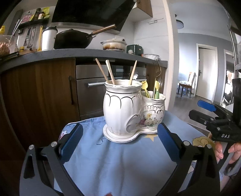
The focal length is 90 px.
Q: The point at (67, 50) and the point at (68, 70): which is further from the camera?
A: the point at (68, 70)
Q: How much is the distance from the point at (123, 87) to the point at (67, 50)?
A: About 365 millimetres, straight-line.
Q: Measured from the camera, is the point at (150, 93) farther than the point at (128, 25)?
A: No.
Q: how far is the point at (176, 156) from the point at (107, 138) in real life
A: 184 millimetres or so.
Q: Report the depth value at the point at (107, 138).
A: 215 millimetres, roughly.
